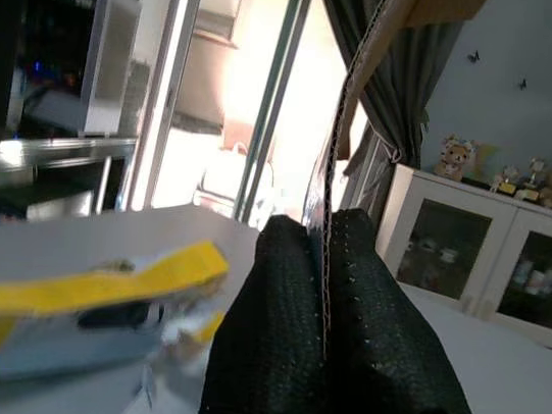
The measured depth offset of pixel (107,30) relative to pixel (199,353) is 82.5 cm.
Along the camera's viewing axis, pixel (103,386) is 27.7 cm out.
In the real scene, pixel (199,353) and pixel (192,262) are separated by 7.4 cm, point to point.
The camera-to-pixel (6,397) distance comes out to 25.0 cm.
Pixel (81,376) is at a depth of 28.0 cm.
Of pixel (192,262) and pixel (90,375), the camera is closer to pixel (90,375).
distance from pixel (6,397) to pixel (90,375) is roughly 4.8 cm
